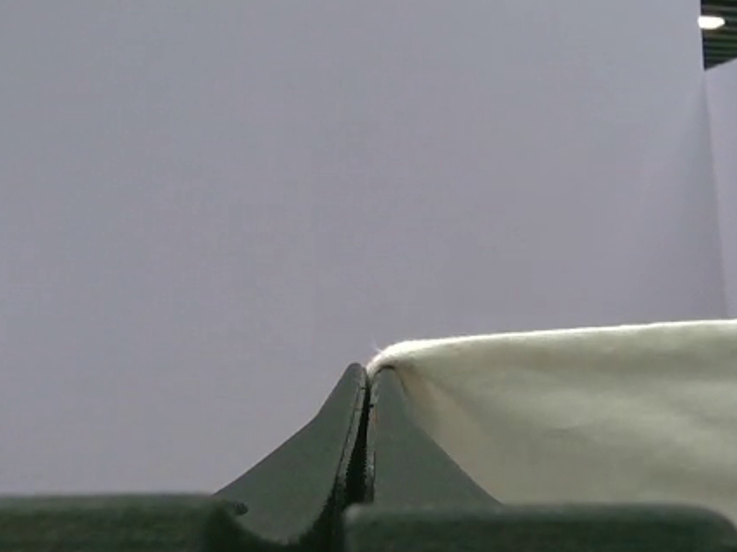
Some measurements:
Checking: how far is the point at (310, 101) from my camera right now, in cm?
~85.5 cm
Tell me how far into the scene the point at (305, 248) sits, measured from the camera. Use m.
~0.848 m
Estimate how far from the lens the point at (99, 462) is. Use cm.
~76.6 cm
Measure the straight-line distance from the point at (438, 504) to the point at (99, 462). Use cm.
~77.9 cm
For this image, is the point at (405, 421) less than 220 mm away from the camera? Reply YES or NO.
YES
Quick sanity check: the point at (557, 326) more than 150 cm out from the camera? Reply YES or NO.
NO
